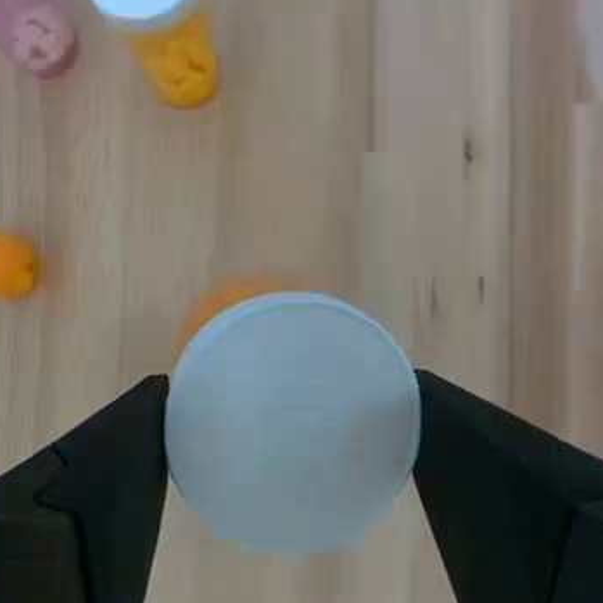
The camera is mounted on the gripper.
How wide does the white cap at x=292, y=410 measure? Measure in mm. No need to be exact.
Close to 43 mm.
